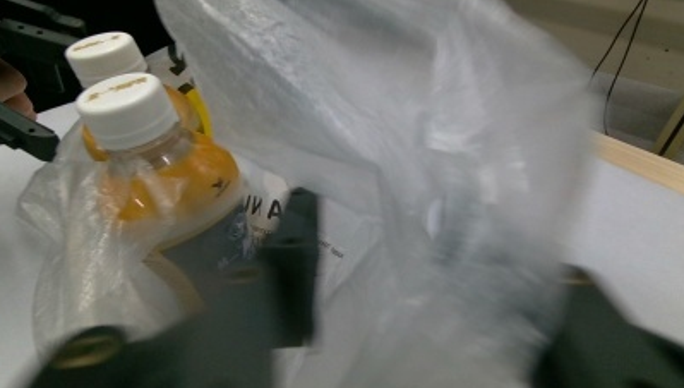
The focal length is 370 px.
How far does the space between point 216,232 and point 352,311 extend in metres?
0.113

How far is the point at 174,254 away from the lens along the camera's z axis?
15.5 centimetres

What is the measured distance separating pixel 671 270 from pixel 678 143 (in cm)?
135.6

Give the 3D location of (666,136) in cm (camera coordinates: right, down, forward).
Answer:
(111.0, -19.7, 124.8)

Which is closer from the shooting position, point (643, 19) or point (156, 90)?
point (156, 90)

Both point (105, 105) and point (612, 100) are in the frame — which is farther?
point (612, 100)

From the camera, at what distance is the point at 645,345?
0.054 metres

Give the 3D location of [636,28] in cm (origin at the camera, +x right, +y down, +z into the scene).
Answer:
(93.2, -52.3, 115.1)

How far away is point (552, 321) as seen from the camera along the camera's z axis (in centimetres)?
5.9

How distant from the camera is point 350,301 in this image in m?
0.242

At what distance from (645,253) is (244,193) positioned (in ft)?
0.897

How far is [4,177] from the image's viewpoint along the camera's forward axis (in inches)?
15.58

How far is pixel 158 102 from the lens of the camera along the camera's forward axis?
13.6 centimetres

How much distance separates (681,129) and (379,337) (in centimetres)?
149.8

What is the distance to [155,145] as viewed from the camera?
0.141 meters

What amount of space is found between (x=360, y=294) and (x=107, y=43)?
0.645 ft

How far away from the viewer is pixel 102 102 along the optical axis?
5.11 inches

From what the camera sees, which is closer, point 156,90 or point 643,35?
point 156,90

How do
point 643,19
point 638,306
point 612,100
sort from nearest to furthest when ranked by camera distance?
1. point 638,306
2. point 643,19
3. point 612,100

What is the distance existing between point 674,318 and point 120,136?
1.017ft

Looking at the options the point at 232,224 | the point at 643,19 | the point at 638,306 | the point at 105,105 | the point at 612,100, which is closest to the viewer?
the point at 105,105

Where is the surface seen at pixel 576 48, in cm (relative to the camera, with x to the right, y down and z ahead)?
(83.5, -51.5, 129.8)

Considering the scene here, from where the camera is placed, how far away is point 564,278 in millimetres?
68
